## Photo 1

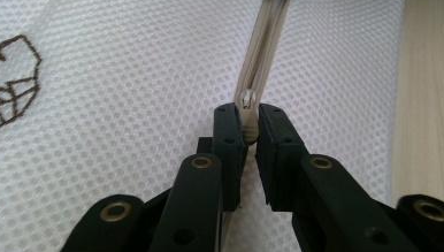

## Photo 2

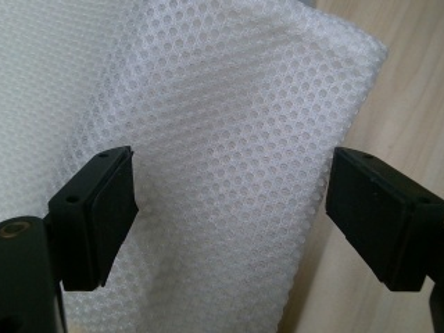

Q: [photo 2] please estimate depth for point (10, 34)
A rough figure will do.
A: The depth is 14 cm.
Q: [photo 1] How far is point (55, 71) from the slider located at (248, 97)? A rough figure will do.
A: The distance is about 9 cm.
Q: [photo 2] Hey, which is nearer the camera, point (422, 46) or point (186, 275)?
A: Looks like point (186, 275).
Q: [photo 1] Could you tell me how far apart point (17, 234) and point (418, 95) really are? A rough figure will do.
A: It's about 21 cm.
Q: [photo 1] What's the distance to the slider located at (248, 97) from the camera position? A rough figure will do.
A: 11 cm or so.
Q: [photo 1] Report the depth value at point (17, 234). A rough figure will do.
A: Roughly 10 cm.
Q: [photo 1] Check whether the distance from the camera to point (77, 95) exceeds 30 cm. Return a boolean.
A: False
